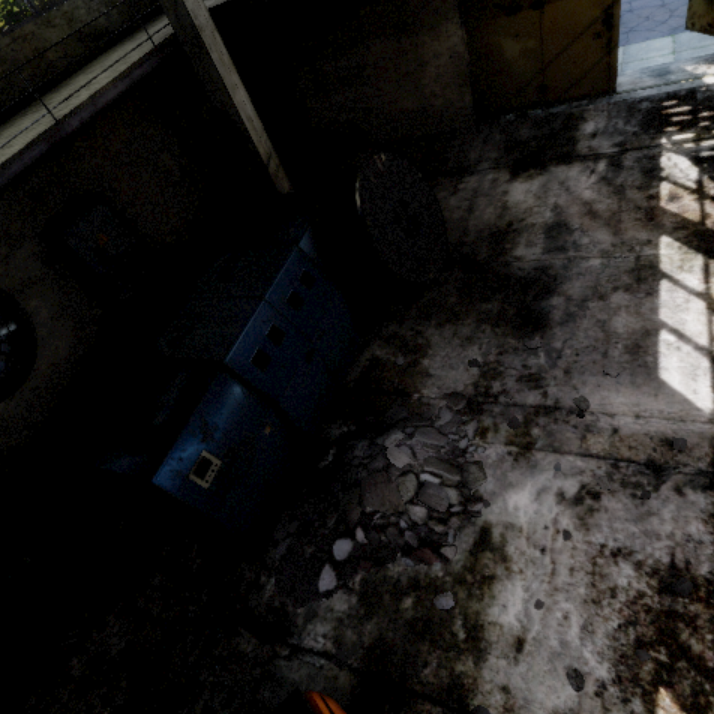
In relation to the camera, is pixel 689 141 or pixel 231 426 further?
pixel 689 141

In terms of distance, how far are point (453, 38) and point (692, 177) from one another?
17.6ft

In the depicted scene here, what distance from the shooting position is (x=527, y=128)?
10.2 m

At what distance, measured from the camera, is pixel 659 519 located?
463 cm

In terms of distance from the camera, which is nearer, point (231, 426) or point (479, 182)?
point (231, 426)

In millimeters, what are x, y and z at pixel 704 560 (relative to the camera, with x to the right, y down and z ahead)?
(3092, 1820, 4300)

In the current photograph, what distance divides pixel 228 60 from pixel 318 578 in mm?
8551

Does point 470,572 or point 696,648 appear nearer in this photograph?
point 696,648

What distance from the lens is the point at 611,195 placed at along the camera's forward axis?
794 cm

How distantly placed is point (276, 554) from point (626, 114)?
990 cm

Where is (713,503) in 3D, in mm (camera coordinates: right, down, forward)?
(3360, 1391, 4572)

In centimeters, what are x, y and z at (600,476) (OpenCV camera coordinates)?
(256, 126, 507)

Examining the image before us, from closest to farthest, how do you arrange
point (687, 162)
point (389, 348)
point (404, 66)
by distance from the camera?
point (389, 348) < point (687, 162) < point (404, 66)

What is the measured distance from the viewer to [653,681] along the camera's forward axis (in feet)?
12.7

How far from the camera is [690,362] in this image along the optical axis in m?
5.59

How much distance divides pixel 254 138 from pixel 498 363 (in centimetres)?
637

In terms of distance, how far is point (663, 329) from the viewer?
19.7ft

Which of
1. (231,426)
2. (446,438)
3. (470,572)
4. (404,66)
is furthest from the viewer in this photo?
(404,66)

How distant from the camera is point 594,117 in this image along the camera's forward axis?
9.62 m

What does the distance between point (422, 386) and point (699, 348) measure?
327cm

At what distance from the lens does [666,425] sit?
5202 mm

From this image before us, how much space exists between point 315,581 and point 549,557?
2.50 m

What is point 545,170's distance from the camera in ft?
29.6
